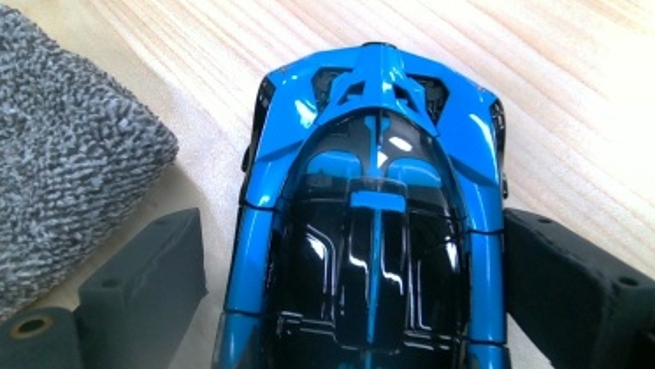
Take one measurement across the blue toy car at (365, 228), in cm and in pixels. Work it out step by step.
Physical span ≈ 5.5 cm
Edges: (237, 228), (501, 228)
Span in the image = 501 - 237 = 264 px
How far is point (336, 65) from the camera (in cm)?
9.2
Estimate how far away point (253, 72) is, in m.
0.14
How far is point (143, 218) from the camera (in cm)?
11.7
